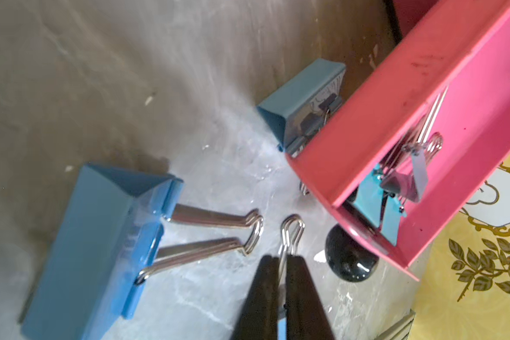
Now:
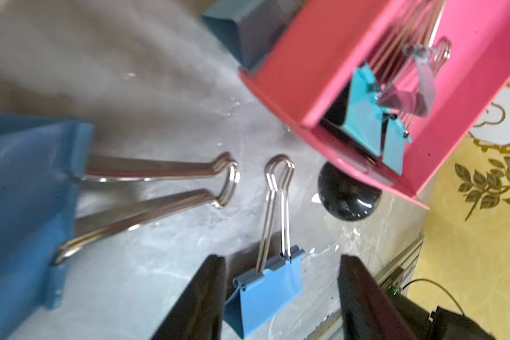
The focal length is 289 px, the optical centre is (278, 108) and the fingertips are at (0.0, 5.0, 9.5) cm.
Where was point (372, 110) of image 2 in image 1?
[375, 189]
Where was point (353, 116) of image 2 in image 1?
[361, 193]
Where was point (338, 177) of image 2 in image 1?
[343, 240]
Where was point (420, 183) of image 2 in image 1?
[412, 256]
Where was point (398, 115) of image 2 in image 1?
[396, 194]
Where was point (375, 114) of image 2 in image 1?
[377, 192]
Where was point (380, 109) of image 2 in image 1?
[381, 189]
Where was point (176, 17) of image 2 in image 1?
[241, 107]
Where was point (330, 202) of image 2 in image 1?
[334, 262]
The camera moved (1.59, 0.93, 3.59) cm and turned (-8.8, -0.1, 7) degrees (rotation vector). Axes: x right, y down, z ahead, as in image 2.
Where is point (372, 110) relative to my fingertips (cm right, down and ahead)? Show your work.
Same point in image 1: (375, 189)
Lens distortion: small, but non-square pixels can throw off triangulation
Estimated depth ≈ 12.9 cm
Right of the camera = (x − centre x) × depth / focal length = (372 − 278) × 12.9 / 289 = 4.2 cm
Down from the camera = (y − centre y) × depth / focal length = (110 − 108) × 12.9 / 289 = 0.1 cm
Offset = (right, down, depth) − fingertips = (4.2, 0.1, 12.9) − (0.0, 5.0, 9.5) = (4.2, -4.9, 3.4) cm
Between the fingers? no
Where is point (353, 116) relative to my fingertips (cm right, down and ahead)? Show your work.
Same point in image 1: (361, 193)
Lens distortion: small, but non-square pixels can throw off triangulation
Estimated depth ≈ 11.0 cm
Right of the camera = (x − centre x) × depth / focal length = (353 − 278) × 11.0 / 289 = 2.9 cm
Down from the camera = (y − centre y) × depth / focal length = (116 − 108) × 11.0 / 289 = 0.3 cm
Offset = (right, down, depth) − fingertips = (2.9, 0.3, 11.0) − (0.0, 5.0, 9.5) = (2.9, -4.7, 1.5) cm
Between the fingers? no
